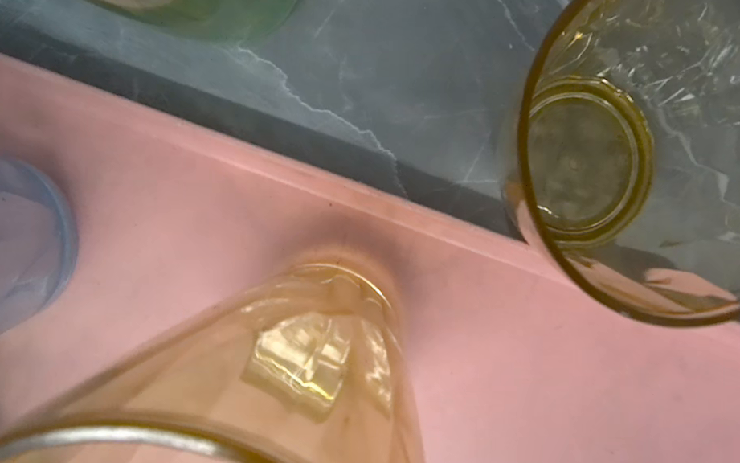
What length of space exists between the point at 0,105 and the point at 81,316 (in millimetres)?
79

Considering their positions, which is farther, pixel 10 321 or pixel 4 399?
pixel 4 399

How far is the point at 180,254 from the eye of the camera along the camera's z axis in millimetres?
216

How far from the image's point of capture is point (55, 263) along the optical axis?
208mm

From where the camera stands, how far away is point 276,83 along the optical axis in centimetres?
21.5

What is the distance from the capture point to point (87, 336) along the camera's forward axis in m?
0.22

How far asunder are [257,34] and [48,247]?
0.10m

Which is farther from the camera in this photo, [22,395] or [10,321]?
[22,395]

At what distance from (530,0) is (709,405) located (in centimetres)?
17.1

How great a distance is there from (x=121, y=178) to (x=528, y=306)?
0.538 ft

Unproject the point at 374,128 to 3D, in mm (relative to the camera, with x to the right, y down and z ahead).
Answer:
(3, -38, 214)

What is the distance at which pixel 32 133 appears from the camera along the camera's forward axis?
0.22 meters

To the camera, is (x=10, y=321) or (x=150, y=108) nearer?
(x=10, y=321)

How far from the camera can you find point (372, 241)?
213 mm

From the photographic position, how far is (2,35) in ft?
0.72

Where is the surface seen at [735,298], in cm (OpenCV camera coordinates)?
(9.2, 1.6, 12.7)

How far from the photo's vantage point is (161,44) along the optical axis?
0.708ft

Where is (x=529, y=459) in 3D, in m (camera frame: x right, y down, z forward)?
(0.067, 0.087, 0.215)

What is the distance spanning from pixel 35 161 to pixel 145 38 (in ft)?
0.20

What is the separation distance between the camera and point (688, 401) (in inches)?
8.32
